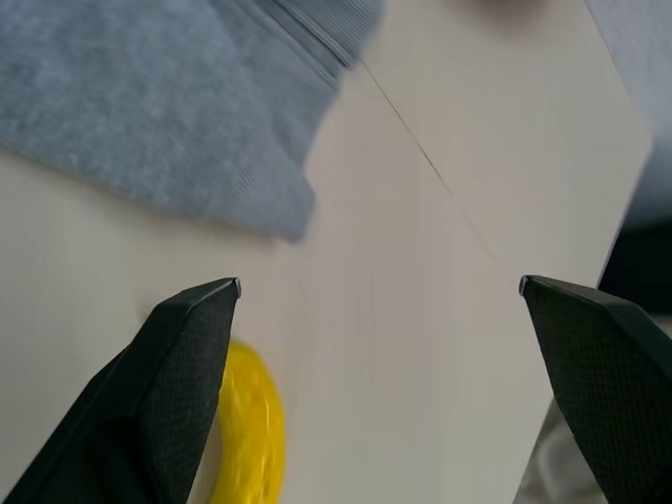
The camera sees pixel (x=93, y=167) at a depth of 6 inches.
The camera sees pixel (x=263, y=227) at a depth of 7 inches.
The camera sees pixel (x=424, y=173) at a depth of 12 inches.
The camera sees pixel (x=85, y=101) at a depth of 5 inches.
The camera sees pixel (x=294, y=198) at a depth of 7 inches.
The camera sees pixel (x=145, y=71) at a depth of 6 inches.
